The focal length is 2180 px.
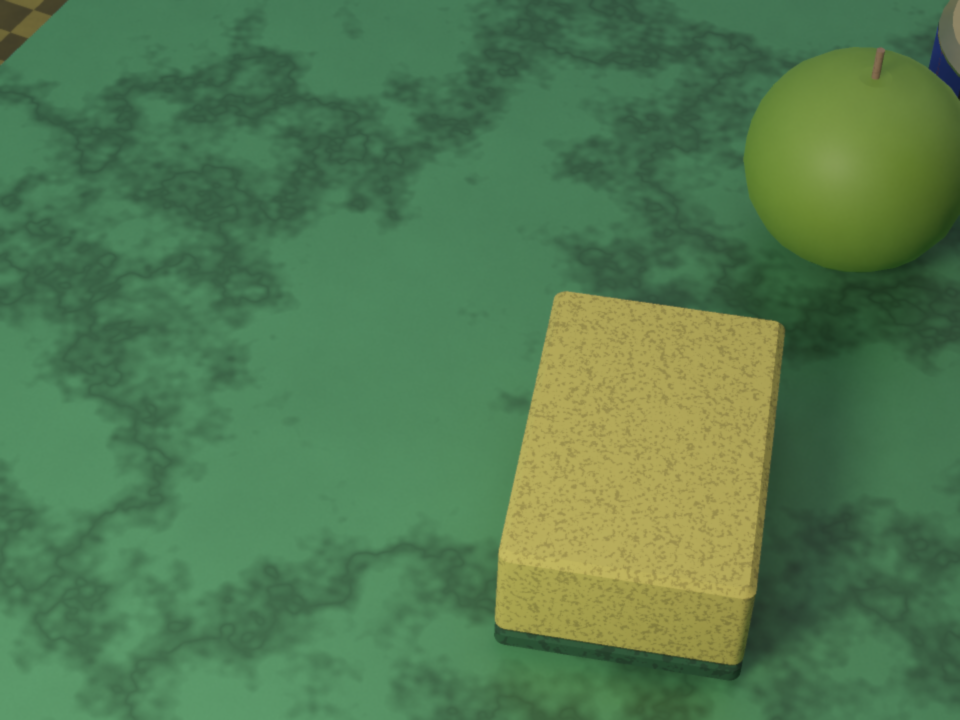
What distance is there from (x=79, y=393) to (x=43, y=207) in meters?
0.085

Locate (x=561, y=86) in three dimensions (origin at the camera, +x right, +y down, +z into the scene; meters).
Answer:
(0.028, -0.095, 0.755)

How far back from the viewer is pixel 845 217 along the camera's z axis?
0.653 m

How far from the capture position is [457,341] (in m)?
0.666

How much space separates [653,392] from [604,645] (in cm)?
7.2

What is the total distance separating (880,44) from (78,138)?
0.284 meters

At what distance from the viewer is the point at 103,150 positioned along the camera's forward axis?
0.724 m

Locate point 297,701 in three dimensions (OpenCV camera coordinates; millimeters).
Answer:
(-48, 90, 572)

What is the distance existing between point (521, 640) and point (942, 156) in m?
0.199

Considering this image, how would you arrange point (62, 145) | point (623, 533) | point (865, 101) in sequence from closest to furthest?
point (623, 533) → point (865, 101) → point (62, 145)

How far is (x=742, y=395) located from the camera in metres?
0.602

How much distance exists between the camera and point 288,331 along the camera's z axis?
26.27 inches

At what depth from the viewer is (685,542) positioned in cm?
56.4

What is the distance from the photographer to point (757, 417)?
1.955 ft

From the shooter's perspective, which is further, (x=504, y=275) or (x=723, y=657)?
(x=504, y=275)

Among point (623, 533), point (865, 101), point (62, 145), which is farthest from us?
point (62, 145)

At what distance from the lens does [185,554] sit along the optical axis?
605 millimetres

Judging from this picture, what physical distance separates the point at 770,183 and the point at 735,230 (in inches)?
1.71

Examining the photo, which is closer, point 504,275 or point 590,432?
point 590,432

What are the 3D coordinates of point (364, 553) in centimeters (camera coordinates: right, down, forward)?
(-3.2, 5.4, 60.7)

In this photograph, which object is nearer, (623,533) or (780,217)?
(623,533)

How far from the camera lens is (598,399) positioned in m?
0.599

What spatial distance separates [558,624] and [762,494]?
0.064 metres
